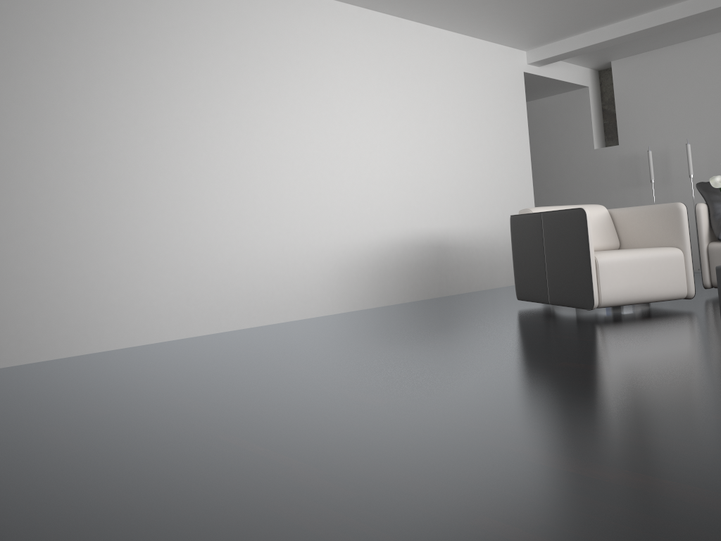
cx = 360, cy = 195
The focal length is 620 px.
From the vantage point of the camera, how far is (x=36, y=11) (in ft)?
11.6

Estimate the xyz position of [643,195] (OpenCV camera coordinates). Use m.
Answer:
(3.27, -0.01, 7.17)

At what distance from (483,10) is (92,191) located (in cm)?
361

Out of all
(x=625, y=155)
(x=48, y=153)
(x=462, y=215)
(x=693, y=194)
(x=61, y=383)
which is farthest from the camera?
(x=625, y=155)

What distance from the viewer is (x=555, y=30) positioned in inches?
243

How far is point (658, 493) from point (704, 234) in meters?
3.65

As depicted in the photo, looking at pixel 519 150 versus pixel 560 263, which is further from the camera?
pixel 519 150

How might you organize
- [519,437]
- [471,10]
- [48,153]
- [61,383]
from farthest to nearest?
1. [471,10]
2. [48,153]
3. [61,383]
4. [519,437]

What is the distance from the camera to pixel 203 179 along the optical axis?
4.11 metres

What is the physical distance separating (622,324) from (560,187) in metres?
4.79

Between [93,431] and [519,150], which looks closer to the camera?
[93,431]

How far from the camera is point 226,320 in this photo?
4.12 meters

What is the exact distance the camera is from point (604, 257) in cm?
370

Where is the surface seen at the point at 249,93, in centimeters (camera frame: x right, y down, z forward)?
(-79, -73, 441)

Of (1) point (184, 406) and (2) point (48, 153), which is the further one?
(2) point (48, 153)

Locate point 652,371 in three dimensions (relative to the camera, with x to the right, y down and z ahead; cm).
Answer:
(107, 64, 227)

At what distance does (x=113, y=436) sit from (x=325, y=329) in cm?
212

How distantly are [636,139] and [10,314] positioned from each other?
6.55 meters

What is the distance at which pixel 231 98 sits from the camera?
14.1 ft

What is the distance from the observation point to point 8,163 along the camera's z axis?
336 centimetres

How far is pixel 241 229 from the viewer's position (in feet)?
14.0

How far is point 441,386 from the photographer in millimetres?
2251

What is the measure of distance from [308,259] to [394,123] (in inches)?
58.7
